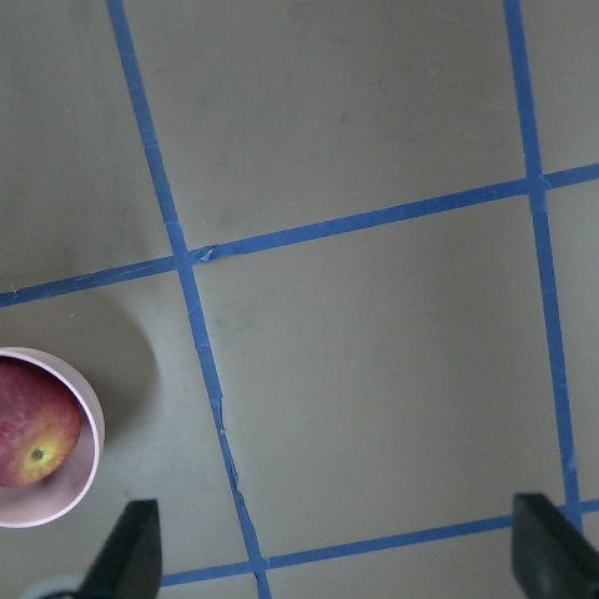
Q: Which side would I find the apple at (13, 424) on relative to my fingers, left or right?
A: The answer is left.
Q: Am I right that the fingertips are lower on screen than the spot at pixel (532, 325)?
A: Yes.
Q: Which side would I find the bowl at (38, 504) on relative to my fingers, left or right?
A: The answer is left.
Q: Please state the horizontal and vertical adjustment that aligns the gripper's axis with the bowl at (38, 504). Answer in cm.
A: In the gripper's frame, pointing the fingers straight at the bowl at (38, 504) calls for a shift of 17.9 centimeters to the left and 9.8 centimeters down.
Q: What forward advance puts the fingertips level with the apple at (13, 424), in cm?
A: That'd be 17.7 centimeters.
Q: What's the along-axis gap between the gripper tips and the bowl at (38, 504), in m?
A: Roughly 0.208 meters ahead of the tips.
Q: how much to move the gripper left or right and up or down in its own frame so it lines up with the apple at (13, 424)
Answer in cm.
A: You'd move 17.7 centimeters to the left and 3.4 centimeters down.
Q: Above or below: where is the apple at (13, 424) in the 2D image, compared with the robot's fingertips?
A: The apple at (13, 424) appears above the robot's fingertips in the 2D image.
